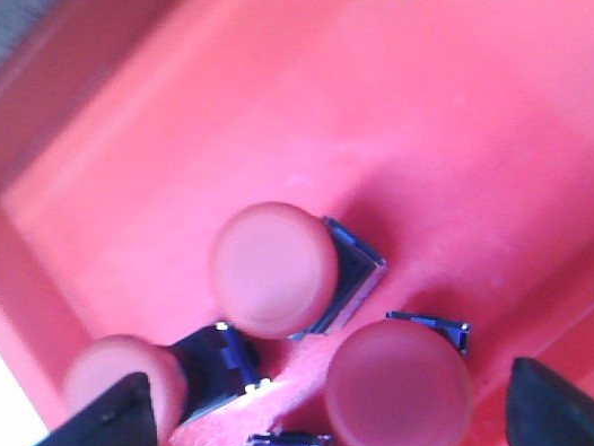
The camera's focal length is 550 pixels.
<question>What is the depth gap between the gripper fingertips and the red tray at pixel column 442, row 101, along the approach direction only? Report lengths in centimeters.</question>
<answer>It's 13.6 centimetres.</answer>
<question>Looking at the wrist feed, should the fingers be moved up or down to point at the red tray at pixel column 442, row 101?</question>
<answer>Go up.</answer>
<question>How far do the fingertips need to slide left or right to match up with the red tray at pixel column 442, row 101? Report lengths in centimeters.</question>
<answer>4.3 centimetres right, more or less.</answer>
